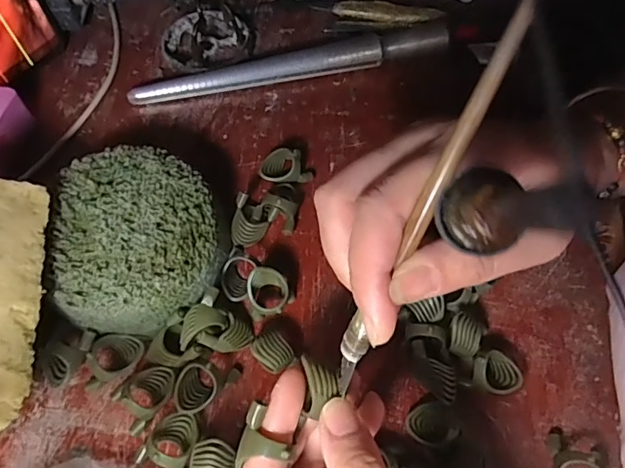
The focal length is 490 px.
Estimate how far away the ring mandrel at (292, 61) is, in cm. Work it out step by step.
Endpoints: (126, 98), (451, 32)
True span ≈ 25.2 cm
Span in pixels = sqrt((451 - 126)^2 + (98 - 32)^2) = 332 px
Depth = focal length * true span / span in pixels = 490 * 25.2 / 332 = 37.2 cm
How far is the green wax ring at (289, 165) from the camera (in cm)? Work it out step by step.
Endpoints: (258, 171), (313, 171)
True span ≈ 3.7 cm
Span in pixels = 313 - 258 = 55 px
Depth = focal length * true span / span in pixels = 490 * 3.7 / 55 = 33.0 cm
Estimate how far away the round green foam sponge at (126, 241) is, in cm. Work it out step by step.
Endpoints: (137, 146), (137, 336)
True span ≈ 11.1 cm
Span in pixels = 336 - 146 = 190 px
Depth = focal length * true span / span in pixels = 490 * 11.1 / 190 = 28.6 cm
